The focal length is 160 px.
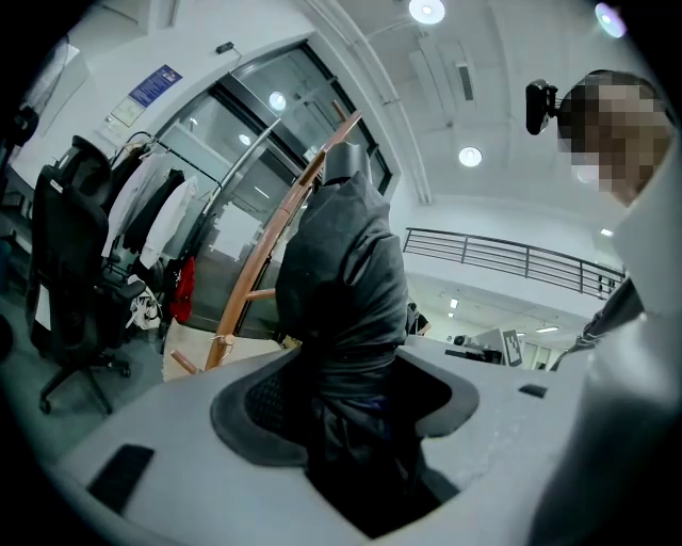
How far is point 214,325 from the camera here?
1.58 meters

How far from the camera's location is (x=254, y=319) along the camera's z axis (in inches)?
76.74

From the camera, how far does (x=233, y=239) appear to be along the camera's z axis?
5.230ft

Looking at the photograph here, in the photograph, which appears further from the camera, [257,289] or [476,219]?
[476,219]

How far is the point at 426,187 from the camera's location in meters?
3.69

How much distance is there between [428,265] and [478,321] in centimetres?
478.0

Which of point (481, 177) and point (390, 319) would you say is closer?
point (390, 319)

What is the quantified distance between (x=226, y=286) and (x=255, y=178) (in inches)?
51.41

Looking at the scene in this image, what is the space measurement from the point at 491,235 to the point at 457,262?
1.15 metres

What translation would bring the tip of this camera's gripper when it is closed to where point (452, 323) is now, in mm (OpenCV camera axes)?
(4696, 2222, 5868)

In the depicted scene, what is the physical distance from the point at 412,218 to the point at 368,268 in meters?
4.88

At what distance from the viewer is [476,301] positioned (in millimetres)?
3644

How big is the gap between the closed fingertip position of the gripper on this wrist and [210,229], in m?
1.96

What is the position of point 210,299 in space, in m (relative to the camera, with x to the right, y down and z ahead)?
(-1.511, 0.322, 1.515)

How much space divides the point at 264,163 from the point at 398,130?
9.213ft

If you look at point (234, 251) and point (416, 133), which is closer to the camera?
point (234, 251)

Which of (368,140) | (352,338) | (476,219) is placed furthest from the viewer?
(476,219)

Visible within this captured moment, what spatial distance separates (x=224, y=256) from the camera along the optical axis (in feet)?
5.10

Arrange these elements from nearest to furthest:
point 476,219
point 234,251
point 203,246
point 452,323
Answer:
point 203,246 < point 234,251 < point 476,219 < point 452,323

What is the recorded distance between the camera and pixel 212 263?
4.825 ft

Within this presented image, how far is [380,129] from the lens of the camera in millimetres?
2571

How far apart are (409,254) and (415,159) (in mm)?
2300

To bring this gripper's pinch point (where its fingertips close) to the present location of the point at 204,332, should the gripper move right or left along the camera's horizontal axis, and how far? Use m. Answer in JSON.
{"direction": "left", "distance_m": 1.617}

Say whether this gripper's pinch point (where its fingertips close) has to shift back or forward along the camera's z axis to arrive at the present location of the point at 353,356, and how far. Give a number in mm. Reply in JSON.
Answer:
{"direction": "back", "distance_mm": 20}

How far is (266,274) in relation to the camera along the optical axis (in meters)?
1.95

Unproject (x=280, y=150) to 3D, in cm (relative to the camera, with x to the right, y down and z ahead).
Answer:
(-79.0, -152.4, 168.4)

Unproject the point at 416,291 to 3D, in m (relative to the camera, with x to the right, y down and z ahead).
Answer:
(2.733, 0.777, 5.694)
